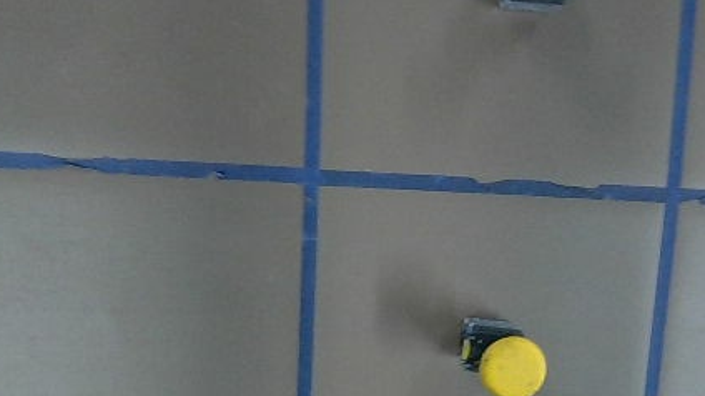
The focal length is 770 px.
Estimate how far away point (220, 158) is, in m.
0.484
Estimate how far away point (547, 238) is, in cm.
51.3
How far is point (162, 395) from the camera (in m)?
0.509
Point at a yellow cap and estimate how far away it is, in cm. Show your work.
Position in the image: (514, 361)
Edges: (490, 345), (536, 391)
Size in the image = √((536 - 490)² + (391 - 345)²) = 65 px
Real size ≈ 3.8 cm
Distance from the camera = focal length × real size / size in the image = 770 × 3.8 / 65 = 45.0 cm
